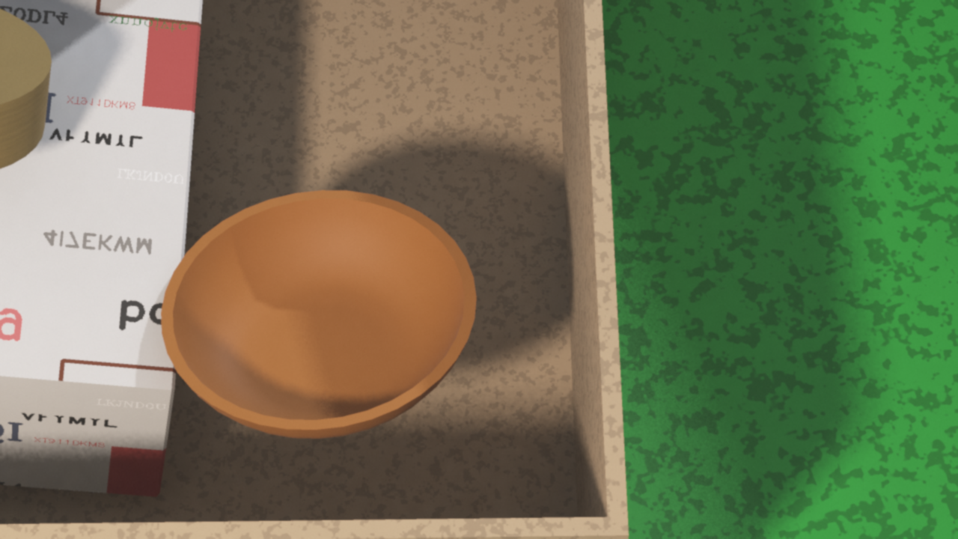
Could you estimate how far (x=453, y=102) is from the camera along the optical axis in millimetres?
769

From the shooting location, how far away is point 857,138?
2.516 ft

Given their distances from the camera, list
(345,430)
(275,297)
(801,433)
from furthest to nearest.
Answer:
(801,433), (275,297), (345,430)

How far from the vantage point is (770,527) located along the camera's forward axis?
70.2 centimetres

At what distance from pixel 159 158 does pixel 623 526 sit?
18.0cm

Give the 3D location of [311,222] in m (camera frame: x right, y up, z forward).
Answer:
(-0.044, 0.012, 0.672)

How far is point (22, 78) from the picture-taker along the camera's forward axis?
64.1cm

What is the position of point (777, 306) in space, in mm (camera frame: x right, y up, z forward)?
(86, -11, 737)

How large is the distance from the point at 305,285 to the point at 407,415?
0.06 m

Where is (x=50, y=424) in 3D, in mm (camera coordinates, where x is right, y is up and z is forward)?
(-109, -40, 655)

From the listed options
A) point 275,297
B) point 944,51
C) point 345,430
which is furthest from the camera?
point 944,51

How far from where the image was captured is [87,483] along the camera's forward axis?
681 millimetres

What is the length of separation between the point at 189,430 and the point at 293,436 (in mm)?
95

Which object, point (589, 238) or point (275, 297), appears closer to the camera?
point (589, 238)

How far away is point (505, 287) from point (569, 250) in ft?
0.08

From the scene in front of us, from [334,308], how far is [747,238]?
14.3cm

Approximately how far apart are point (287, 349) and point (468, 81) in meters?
0.14

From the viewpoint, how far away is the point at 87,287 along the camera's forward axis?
2.140ft

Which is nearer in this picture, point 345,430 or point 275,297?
point 345,430

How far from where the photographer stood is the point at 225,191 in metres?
0.75

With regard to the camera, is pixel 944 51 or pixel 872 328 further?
pixel 944 51

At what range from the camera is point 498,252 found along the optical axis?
0.74 metres

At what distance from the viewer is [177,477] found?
70.5cm
